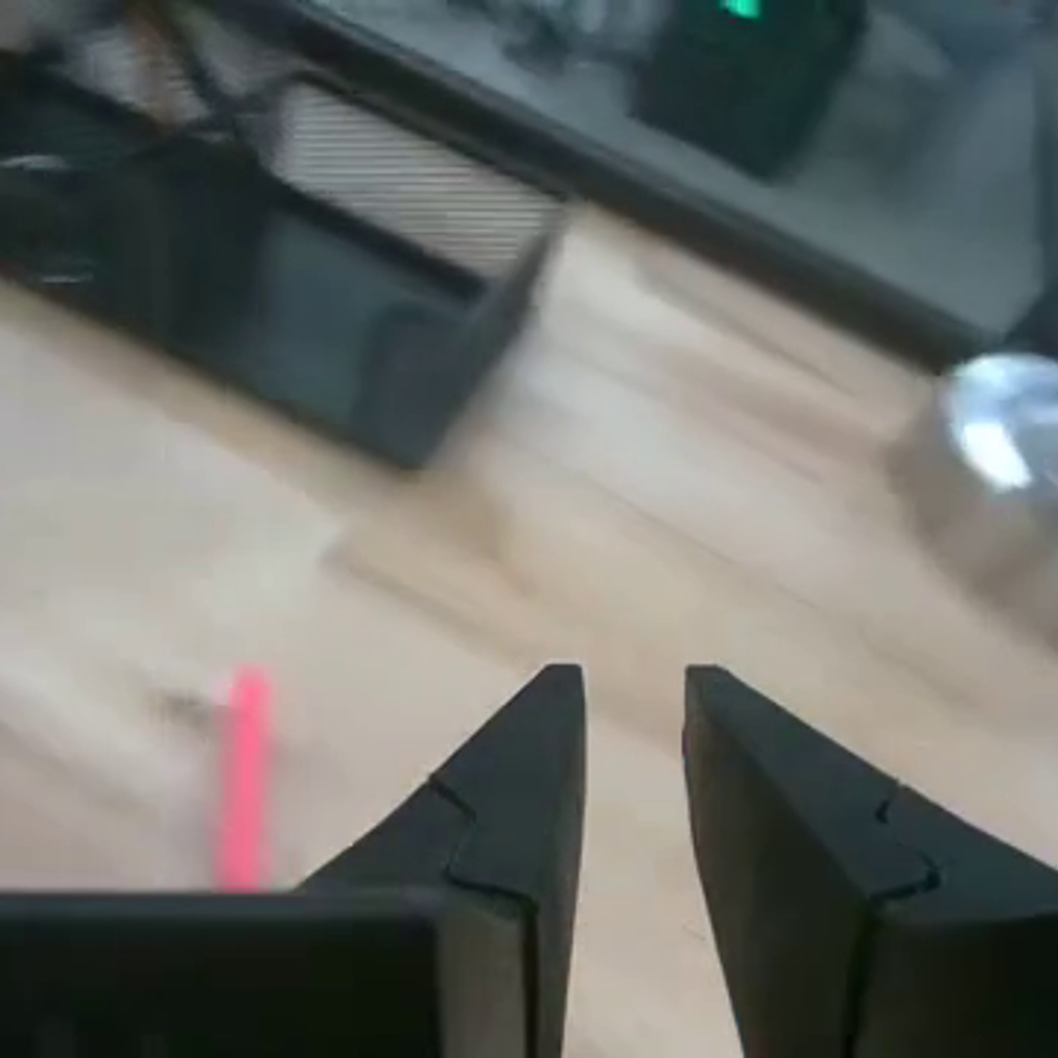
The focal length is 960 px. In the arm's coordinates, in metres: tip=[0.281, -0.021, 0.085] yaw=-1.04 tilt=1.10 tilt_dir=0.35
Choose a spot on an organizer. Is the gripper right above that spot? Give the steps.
Organizer: pixel (251, 230)
Going straight down, the gripper lands at: (420, 967)
Gap right in the image ≈ -0.077 m
Gap up in the image ≈ 0.232 m
Image right, in the arm's axes = (cos(yaw), sin(yaw)) = (cos(-1.04), sin(-1.04)) = (0.506, -0.862)
Image up, in the arm's axes = (-sin(yaw), cos(yaw)) = (0.862, 0.506)
Move = gap right × image right + gap up × image up = -0.077 × (0.506, -0.862) + 0.232 × (0.862, 0.506) = (0.161, 0.184) m
Target = tip + move = (0.281, -0.021) + (0.161, 0.184) = (0.442, 0.163) m
Length of the move = √(0.161² + 0.184²) = 0.244 m
Lined up (within 0.02 m)? 0.244 ≥ 0.02, so no
